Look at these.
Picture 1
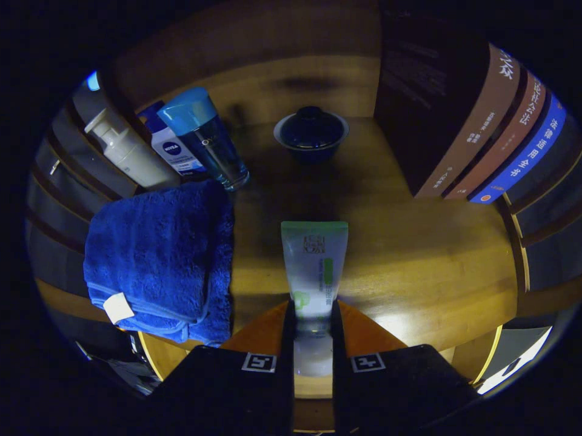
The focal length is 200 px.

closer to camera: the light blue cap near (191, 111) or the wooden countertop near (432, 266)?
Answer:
light blue cap
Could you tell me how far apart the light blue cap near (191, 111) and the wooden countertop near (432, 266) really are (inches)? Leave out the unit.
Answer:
10.2
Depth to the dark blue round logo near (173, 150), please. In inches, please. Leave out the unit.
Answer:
7.5
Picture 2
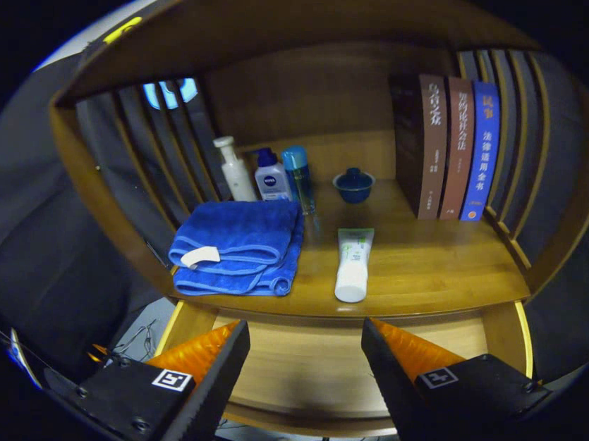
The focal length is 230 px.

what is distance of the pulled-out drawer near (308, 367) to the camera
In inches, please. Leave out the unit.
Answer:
10.9
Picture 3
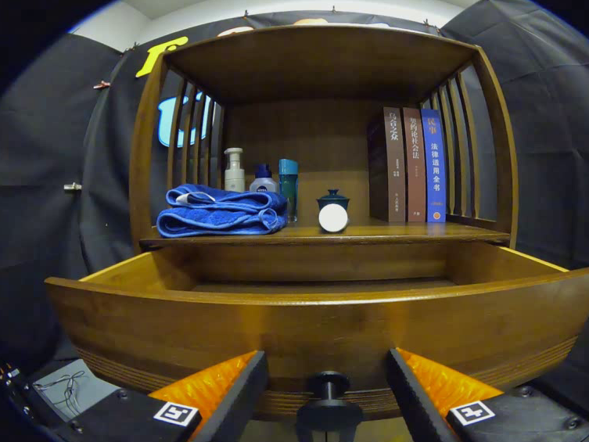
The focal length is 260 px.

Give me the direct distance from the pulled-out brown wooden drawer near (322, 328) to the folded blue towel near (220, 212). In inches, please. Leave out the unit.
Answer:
10.4
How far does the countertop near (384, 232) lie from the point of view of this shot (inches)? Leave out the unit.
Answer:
12.4
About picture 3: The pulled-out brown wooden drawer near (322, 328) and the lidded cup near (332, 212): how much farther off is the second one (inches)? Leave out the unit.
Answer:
8.1
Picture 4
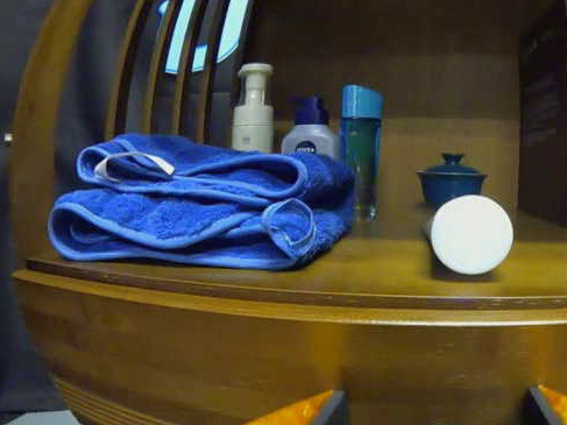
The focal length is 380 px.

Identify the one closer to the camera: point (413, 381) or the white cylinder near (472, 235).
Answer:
point (413, 381)
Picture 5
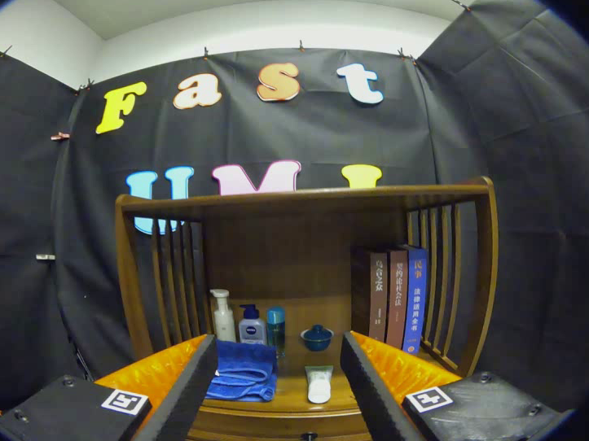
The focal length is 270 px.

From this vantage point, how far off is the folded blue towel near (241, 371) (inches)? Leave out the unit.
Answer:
15.2
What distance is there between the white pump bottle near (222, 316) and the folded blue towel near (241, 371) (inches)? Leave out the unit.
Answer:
7.4
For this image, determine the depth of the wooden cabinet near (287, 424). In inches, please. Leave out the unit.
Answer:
11.8
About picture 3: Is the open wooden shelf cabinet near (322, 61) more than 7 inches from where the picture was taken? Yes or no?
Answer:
Yes.
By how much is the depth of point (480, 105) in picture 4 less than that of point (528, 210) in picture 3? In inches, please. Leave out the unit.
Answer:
8.1
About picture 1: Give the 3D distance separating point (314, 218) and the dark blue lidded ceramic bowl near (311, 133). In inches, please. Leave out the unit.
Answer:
3.8
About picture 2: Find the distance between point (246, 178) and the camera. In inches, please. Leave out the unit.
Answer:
16.8
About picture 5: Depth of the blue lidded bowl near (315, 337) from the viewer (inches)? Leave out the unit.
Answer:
22.0
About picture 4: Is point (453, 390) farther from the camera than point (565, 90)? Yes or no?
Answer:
No.
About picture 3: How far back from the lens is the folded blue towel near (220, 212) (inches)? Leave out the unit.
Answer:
13.9
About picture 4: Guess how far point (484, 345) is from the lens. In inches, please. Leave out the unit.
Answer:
4.4
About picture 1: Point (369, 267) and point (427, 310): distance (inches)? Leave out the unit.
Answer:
3.0
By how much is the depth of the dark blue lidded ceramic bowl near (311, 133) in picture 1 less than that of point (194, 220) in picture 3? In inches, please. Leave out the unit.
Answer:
6.5
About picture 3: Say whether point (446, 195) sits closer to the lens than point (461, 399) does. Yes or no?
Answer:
No.
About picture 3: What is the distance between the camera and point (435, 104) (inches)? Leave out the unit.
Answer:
19.3
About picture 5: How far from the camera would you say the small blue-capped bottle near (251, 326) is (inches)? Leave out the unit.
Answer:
22.3
